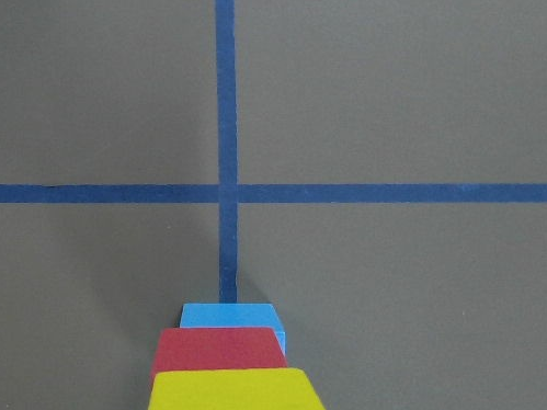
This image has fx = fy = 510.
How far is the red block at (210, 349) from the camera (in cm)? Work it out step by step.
True size ≈ 4.9 cm
Endpoints: (155, 355), (277, 342)
Size in pixels = sqrt((277 - 155)^2 + (355 - 342)^2) = 123 px
Distance = focal length * true size / size in pixels = 510 * 4.9 / 123 = 20.3 cm
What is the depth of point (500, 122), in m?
0.267
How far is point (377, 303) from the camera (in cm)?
27.5
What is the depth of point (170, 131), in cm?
27.2
